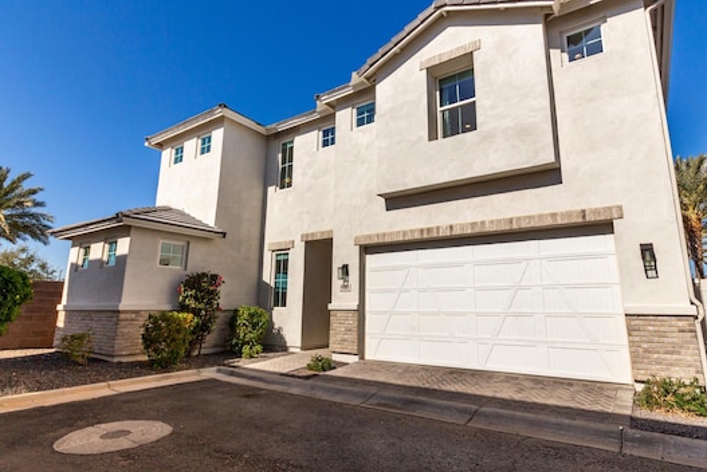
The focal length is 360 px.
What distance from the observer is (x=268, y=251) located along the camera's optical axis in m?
13.0

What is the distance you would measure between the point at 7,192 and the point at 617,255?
25.3 meters

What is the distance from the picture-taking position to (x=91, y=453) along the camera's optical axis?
4.45m

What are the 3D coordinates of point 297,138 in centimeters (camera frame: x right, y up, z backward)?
(-199, 349, -1299)

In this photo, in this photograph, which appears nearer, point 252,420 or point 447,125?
point 252,420

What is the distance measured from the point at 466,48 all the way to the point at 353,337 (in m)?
7.59

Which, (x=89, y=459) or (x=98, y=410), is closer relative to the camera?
(x=89, y=459)

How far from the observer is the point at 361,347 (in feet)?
30.8

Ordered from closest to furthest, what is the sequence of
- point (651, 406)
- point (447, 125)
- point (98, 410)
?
1. point (651, 406)
2. point (98, 410)
3. point (447, 125)

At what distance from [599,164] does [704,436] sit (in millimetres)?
4569

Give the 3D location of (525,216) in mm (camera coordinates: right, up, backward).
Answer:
(3582, 409, -7370)

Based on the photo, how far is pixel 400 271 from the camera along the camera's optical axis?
9.18m

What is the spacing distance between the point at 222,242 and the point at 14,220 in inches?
594

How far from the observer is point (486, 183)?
26.1 feet

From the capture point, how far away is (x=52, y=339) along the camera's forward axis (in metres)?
13.7

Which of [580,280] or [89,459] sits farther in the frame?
[580,280]

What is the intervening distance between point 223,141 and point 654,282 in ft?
40.4

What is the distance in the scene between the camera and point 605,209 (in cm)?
651

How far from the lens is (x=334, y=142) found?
39.1 ft

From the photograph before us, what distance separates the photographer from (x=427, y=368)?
8259 millimetres

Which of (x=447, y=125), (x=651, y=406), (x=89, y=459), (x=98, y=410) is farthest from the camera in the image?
(x=447, y=125)

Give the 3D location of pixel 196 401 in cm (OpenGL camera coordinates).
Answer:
(-281, -298, -677)

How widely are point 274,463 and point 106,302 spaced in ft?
29.6
